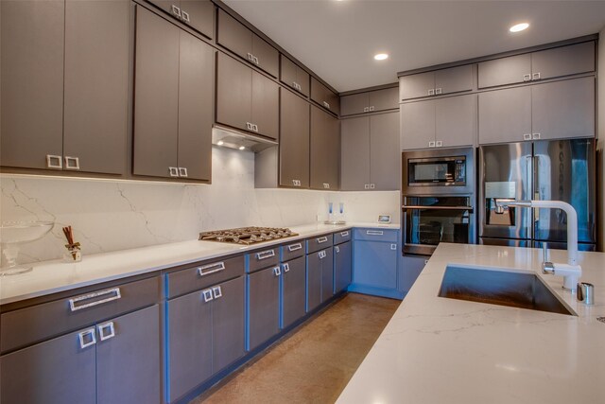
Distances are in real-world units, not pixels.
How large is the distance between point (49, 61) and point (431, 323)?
1.97 m

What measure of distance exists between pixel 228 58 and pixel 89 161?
1358 millimetres

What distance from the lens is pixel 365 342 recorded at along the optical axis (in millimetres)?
2717

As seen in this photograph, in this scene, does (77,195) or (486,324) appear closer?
(486,324)

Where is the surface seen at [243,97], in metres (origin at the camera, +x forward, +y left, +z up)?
(2.59, 0.50, 0.88)

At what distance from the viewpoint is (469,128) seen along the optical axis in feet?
11.0

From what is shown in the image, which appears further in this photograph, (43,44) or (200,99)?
(200,99)

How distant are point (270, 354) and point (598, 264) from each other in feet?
7.42

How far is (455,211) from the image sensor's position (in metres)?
3.36

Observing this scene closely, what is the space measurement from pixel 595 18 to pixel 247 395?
4.02 meters

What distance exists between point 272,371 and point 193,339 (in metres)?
0.74

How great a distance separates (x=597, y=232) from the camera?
2773 millimetres

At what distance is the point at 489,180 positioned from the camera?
3.15 m

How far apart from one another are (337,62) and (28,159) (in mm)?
2948

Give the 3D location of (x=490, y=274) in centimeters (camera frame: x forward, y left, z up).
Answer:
(166, -103, -40)

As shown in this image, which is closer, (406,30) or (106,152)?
(106,152)

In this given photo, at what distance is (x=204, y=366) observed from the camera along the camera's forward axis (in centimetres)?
190

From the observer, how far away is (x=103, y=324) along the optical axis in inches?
54.8

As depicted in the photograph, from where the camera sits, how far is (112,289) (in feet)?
4.64

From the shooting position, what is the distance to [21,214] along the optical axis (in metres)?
1.60

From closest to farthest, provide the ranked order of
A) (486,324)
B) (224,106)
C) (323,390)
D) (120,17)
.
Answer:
(486,324)
(120,17)
(323,390)
(224,106)

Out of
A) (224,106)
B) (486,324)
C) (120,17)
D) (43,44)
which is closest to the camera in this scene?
(486,324)

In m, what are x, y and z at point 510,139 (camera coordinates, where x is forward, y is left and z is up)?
(3.14, -2.15, 0.64)
